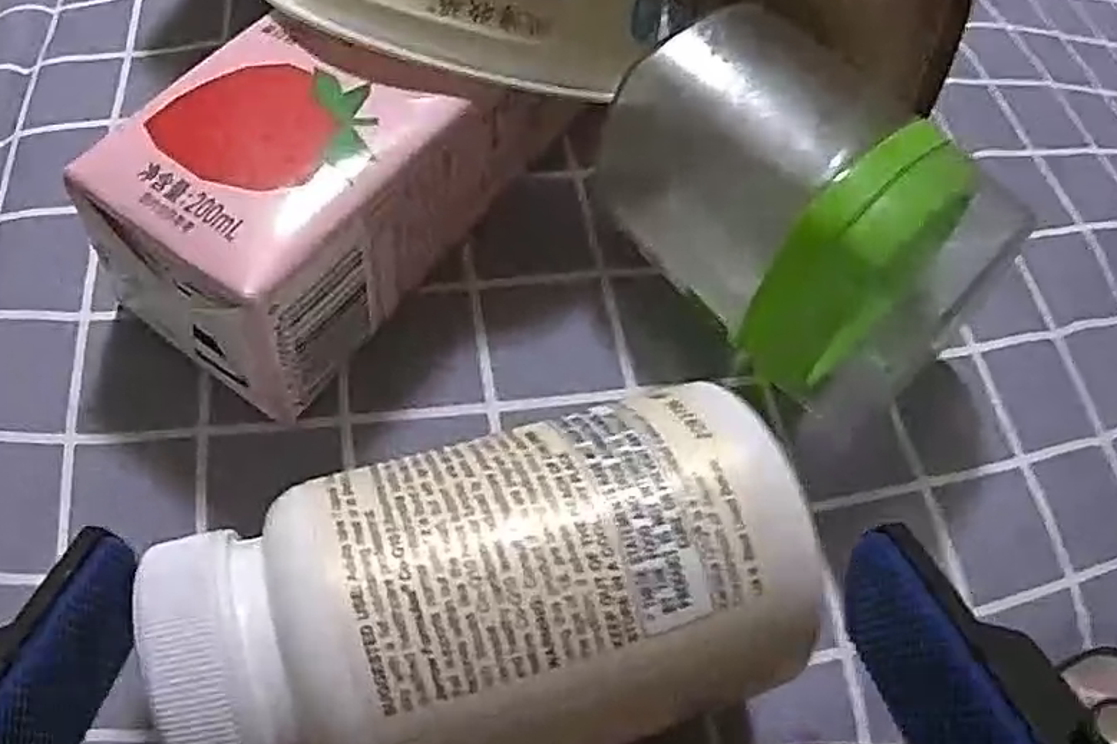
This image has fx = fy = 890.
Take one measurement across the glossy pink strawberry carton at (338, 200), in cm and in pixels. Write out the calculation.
Real size ≈ 5.8 cm
Opposite edges: (193, 68), (423, 278)
Size in the image = √((423 − 193)² + (278 − 68)²) = 311 px
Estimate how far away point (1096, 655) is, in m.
0.13
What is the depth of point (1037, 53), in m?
0.23
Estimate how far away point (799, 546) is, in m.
0.10
